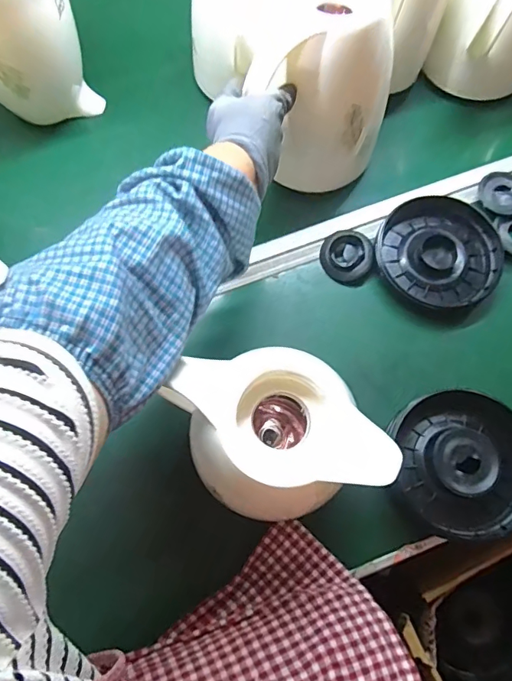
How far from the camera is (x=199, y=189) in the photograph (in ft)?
1.106

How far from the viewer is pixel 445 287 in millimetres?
551

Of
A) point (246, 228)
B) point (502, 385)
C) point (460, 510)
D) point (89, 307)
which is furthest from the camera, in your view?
point (502, 385)

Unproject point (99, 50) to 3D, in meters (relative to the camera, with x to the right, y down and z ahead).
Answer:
(-0.219, -0.405, 0.641)

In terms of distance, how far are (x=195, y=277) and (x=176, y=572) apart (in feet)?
1.044

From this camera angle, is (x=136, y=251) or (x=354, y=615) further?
(x=354, y=615)

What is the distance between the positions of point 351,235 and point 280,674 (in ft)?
1.442

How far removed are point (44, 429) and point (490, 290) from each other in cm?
50.0

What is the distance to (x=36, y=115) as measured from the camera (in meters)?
0.568

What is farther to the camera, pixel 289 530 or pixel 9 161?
pixel 9 161

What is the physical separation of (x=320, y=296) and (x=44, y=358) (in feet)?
1.201

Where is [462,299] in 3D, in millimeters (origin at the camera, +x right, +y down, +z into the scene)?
(235, -47, 546)

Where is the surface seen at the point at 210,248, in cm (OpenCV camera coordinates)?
(-3.4, -6.8, 34.3)

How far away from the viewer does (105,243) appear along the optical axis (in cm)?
28.6

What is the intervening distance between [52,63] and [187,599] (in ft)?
1.978

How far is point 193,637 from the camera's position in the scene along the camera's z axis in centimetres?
41.5

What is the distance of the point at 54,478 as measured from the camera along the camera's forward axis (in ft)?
0.721

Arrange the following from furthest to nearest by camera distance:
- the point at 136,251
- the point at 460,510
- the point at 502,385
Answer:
the point at 502,385, the point at 460,510, the point at 136,251

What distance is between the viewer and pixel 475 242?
0.564 m

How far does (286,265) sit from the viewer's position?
56.3 centimetres

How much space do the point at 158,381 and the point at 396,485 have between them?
0.279m

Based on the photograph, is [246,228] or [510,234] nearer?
[246,228]

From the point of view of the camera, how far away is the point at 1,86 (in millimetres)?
514
